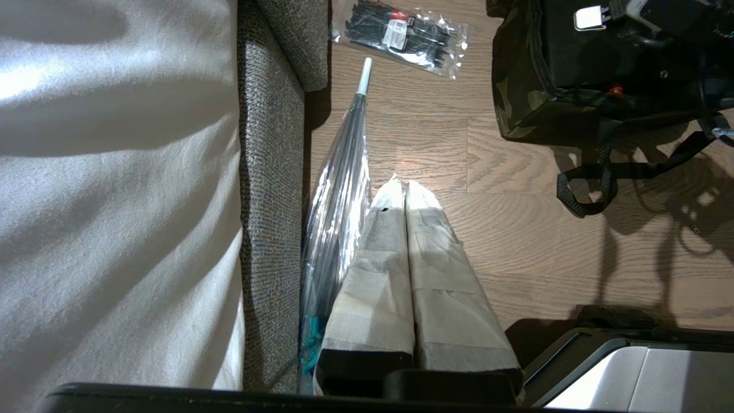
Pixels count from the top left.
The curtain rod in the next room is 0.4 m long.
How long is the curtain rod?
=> The curtain rod is 0.4 m long.
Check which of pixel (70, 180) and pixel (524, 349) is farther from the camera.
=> pixel (524, 349)
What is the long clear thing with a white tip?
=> A folded transparent umbrella
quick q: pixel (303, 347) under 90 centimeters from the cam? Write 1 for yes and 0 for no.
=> 1
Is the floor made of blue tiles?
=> No, it's light brown wood planks
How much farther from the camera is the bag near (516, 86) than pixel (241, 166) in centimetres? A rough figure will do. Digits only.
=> 25
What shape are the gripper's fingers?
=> They are long and taper toward their tips.
